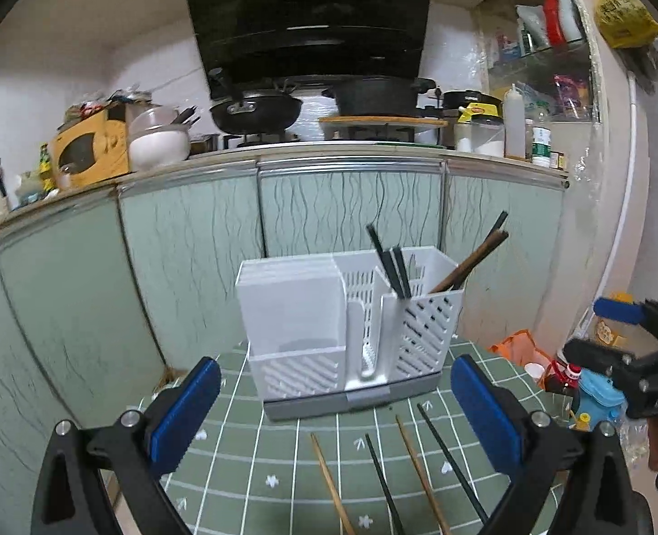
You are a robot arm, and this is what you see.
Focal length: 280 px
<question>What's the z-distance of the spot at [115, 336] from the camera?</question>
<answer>That's 61.7 centimeters.</answer>
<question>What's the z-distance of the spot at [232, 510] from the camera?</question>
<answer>That's 19.1 centimeters.</answer>
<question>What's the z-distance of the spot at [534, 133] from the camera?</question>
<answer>That's 61.3 centimeters.</answer>
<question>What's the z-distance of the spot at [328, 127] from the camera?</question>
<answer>That's 84.0 centimeters.</answer>
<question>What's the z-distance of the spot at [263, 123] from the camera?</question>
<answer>That's 79.7 centimeters.</answer>
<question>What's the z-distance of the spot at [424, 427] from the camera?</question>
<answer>That's 29.1 centimeters.</answer>
